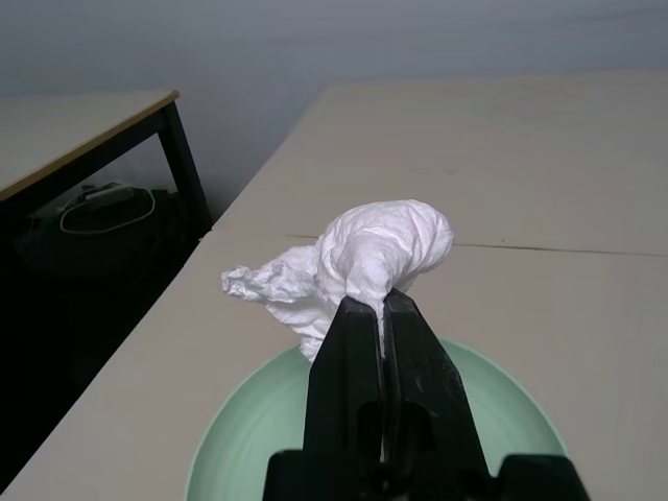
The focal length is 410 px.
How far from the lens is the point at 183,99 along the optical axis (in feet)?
4.761

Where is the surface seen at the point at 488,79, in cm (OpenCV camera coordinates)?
(31.4, -35.1, 82.5)

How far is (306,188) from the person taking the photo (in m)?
0.533

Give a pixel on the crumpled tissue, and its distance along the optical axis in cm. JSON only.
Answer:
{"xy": [355, 261], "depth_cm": 10.9}

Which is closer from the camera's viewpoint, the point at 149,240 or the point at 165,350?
the point at 165,350

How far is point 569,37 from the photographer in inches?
41.21

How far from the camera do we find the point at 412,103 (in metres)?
0.756

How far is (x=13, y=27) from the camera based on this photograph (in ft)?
4.689

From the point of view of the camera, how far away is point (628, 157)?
50.0cm

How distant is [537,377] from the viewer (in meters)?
0.274

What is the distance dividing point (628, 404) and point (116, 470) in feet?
1.056

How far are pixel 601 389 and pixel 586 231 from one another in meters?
0.185

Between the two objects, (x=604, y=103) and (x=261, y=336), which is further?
(x=604, y=103)

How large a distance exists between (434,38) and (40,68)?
141.5 centimetres

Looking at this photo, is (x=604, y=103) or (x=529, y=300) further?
(x=604, y=103)

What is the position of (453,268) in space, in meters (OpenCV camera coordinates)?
(0.109, 0.014, 0.373)

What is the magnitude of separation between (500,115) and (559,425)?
54.6 cm

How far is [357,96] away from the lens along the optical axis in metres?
0.834
